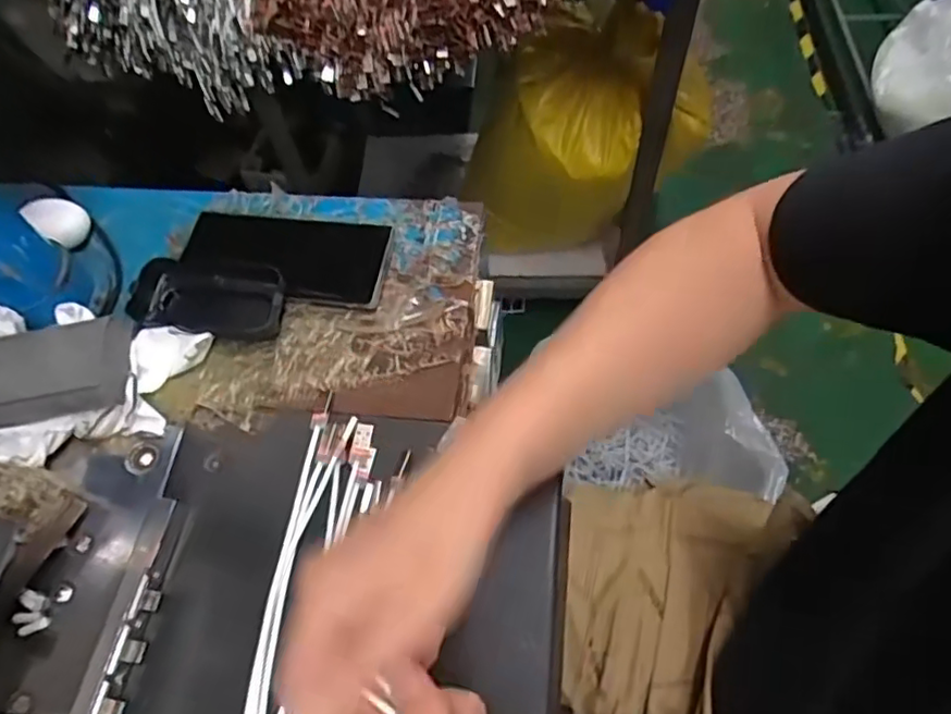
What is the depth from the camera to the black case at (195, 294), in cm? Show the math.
Opposite edges: (131, 293), (284, 306)
Actual span parallel to the image plane ≈ 11.2 cm
Span in pixels = √((284 − 131)² + (306 − 293)²) = 154 px
Focal length ≈ 650 px
Depth = focal length × actual span / span in pixels = 650 × 11.2 / 154 = 47.3 cm
